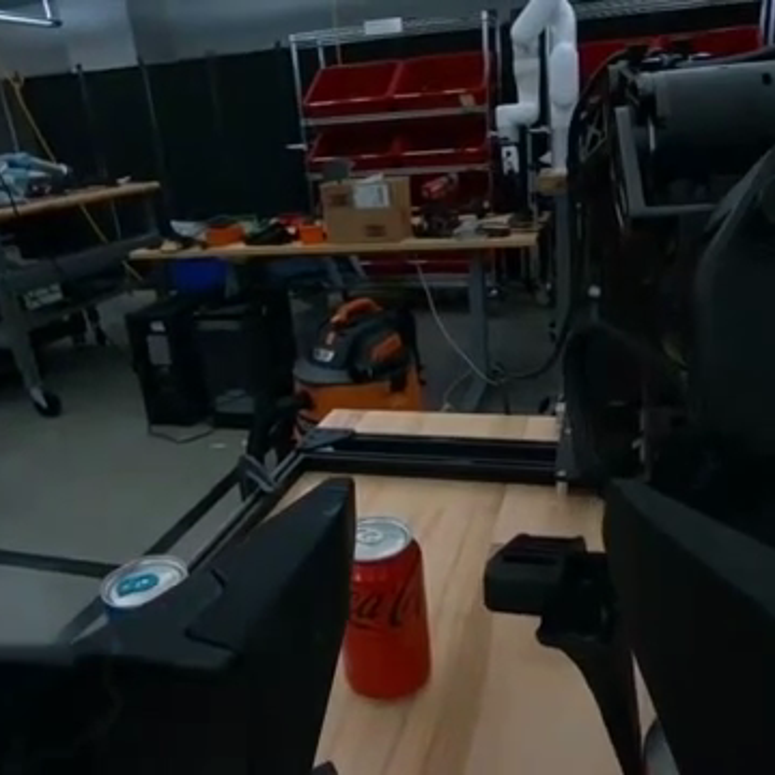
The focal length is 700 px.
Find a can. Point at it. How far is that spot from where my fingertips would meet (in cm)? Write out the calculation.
Where the fingertips would meet: at (486, 516), depth ≈ 11.0 cm
Can: at (386, 649), depth ≈ 47.9 cm
Forward = object depth − fingertip depth = 47.9 − 11.0 = 36.9 cm
Right of the fingertips ≈ -3.5 cm
Down from the fingertips ≈ 15.6 cm
Distance = √(forward² + right² + down²) = √(36.9² + (-3.5)² + 15.6²) = 40.2 cm
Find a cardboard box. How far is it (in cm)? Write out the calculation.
Position in the image: (367, 207)
Edge pixels: (323, 214), (411, 207)
Apparent size = √((411 − 323)² + (214 − 207)²) = 88 px
Physical size ≈ 36.3 cm
Distance from the camera = focal length × physical size ÷ apparent size = 700 × 36.3 ÷ 88 = 288.7 cm
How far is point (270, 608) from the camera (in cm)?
6.5
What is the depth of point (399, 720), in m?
0.49
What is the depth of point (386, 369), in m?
2.34
